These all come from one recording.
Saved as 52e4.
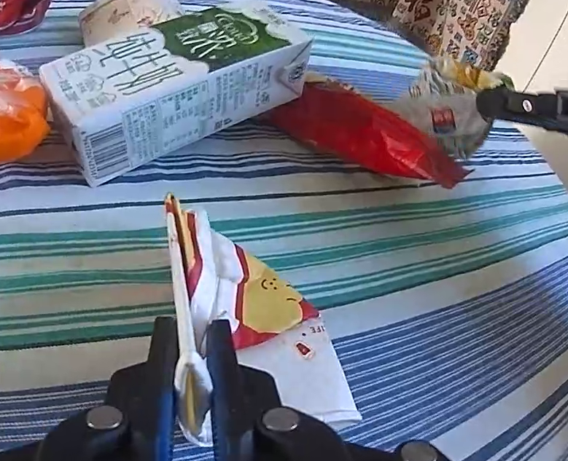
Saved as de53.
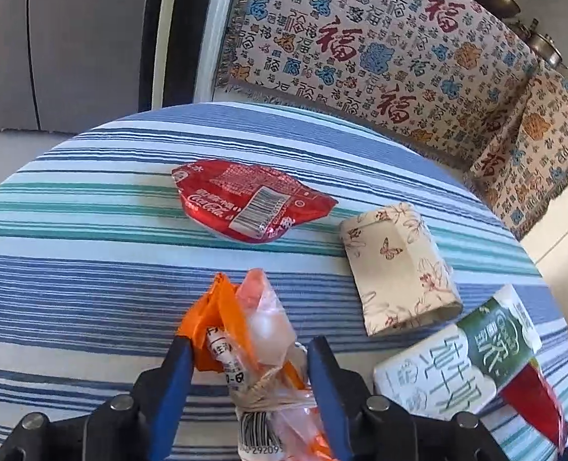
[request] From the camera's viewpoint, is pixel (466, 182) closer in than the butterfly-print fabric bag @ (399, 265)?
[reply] No
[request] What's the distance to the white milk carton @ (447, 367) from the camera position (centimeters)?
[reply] About 12.1cm
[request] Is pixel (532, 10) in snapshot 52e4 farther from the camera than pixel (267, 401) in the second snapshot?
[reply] Yes
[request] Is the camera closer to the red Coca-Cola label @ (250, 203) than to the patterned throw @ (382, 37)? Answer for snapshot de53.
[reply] Yes
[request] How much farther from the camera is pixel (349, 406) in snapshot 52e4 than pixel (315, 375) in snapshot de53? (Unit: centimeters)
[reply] 3.2cm
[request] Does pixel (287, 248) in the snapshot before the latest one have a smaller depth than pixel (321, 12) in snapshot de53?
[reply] Yes
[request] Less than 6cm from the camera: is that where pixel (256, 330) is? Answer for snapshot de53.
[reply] No
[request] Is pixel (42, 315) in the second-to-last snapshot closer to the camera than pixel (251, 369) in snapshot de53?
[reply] No
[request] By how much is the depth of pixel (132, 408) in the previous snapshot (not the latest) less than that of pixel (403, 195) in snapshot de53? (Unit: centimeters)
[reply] 20.5cm
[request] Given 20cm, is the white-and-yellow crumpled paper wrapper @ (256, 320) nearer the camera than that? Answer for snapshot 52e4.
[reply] Yes
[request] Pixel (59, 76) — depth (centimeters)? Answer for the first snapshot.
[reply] About 15.5cm
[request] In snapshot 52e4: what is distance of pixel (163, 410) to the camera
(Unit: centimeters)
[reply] About 7.7cm
